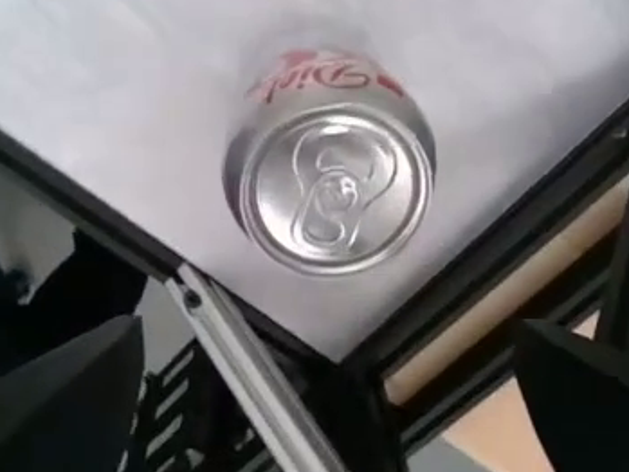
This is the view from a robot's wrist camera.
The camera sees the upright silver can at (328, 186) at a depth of 6.5 in.
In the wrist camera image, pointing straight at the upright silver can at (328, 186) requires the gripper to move up.
